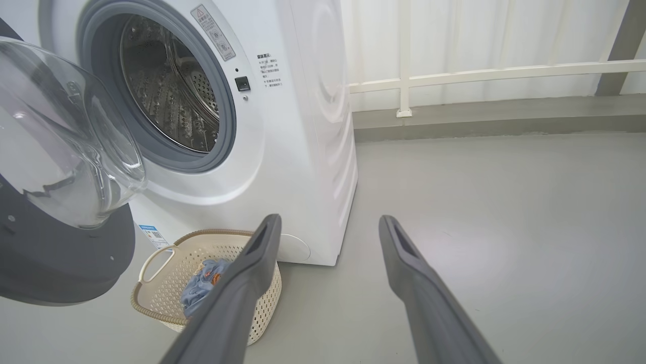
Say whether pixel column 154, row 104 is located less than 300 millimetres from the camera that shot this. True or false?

false

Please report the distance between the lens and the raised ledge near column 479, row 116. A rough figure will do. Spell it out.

one thousand one hundred two millimetres

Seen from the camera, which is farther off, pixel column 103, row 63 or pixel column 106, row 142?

pixel column 103, row 63

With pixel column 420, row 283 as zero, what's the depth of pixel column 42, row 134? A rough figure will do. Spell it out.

two hundred twenty-one millimetres

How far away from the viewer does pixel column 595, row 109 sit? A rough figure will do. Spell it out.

nine hundred sixty-nine millimetres

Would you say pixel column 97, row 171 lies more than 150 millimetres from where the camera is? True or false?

true

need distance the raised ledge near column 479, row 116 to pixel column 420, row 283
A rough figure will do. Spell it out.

one thousand two hundred ninety-nine millimetres

